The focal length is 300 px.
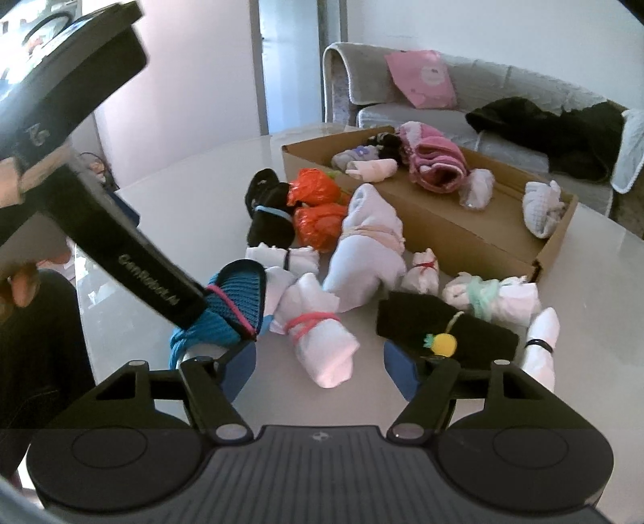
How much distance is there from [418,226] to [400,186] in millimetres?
150

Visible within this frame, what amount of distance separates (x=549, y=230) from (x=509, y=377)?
24.8 cm

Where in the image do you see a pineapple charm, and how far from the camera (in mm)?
[444,345], 149 mm

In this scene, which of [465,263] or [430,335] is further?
[465,263]

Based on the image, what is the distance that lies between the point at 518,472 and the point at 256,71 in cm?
186.0

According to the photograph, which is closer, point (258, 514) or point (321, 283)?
point (258, 514)

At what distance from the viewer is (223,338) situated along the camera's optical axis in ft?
0.487

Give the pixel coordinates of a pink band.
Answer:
(308,321)

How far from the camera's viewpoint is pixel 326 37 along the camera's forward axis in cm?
171.4

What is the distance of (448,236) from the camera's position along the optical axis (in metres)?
0.215

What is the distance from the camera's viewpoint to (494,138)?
0.954m

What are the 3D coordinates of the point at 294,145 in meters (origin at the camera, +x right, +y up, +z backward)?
(-0.035, 0.173, -0.372)

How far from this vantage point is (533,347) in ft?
0.457

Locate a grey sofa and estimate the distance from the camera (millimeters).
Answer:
(493, 81), 1168 millimeters

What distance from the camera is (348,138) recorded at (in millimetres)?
422

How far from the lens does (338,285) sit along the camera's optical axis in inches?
7.57

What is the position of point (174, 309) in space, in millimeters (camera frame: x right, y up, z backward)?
(-71, -17, -134)

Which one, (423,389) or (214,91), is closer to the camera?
(423,389)

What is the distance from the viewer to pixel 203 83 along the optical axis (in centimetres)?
124.9

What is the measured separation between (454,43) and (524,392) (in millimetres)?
2034
